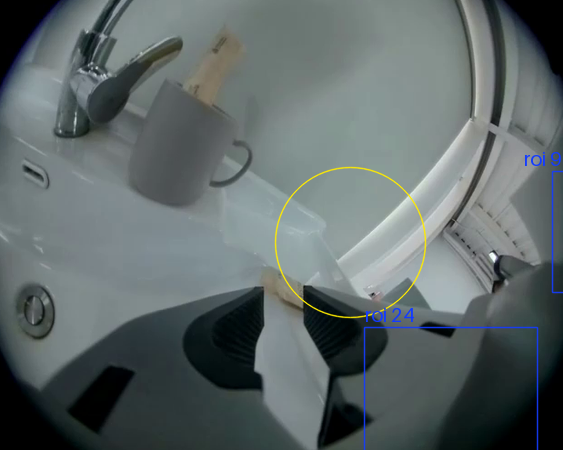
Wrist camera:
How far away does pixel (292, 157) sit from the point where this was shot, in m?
0.356 metres
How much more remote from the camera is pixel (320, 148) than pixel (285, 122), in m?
0.077 metres
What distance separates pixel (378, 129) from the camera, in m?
0.360 metres
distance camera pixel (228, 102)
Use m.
0.217 metres
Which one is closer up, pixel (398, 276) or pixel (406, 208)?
pixel (406, 208)
